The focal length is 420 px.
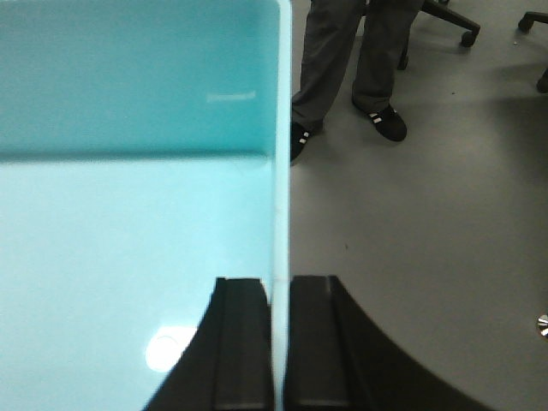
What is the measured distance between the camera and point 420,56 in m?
1.874

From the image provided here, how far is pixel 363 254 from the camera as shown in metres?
1.303

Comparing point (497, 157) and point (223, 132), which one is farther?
point (497, 157)

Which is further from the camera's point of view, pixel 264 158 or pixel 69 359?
pixel 264 158

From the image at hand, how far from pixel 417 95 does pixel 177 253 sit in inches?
66.90

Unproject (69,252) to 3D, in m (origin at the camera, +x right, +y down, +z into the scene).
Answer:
(-0.097, 0.029, 0.207)

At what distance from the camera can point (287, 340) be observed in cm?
8.5

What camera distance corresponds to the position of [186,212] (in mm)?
214

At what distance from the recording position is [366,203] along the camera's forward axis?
1.411 m

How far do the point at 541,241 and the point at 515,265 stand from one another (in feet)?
0.438

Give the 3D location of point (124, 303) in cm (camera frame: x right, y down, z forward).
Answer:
(-6.6, 5.0, 19.4)

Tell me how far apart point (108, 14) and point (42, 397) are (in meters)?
0.165

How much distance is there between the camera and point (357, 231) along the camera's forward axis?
4.425 ft

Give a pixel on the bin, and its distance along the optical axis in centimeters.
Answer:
(129, 241), 20.8 centimeters

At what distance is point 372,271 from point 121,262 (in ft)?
3.766

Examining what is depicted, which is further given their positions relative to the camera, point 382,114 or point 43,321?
point 382,114

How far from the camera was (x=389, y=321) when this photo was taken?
119.0cm

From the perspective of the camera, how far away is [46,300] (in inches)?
7.72
